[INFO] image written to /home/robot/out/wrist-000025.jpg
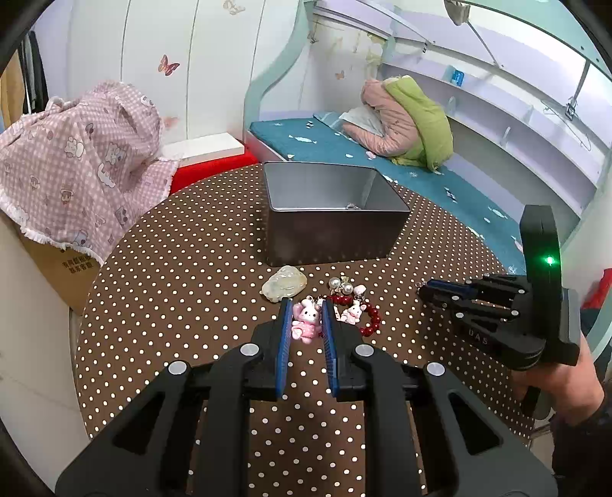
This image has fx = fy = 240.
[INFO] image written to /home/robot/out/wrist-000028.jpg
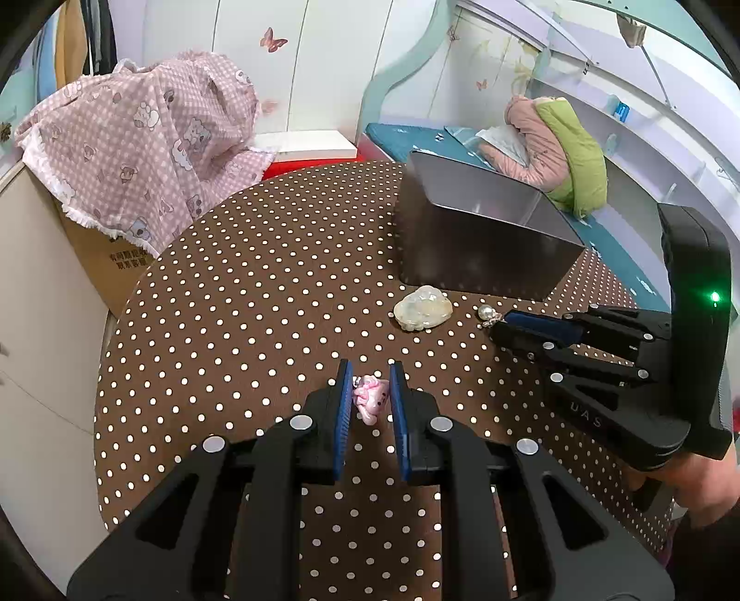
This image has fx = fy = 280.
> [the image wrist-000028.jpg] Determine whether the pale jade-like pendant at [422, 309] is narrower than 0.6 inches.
No
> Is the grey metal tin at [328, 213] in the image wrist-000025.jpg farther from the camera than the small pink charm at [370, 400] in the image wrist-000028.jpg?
Yes
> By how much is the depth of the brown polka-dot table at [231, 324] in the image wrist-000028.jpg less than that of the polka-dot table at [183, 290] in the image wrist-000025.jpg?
1.4 inches
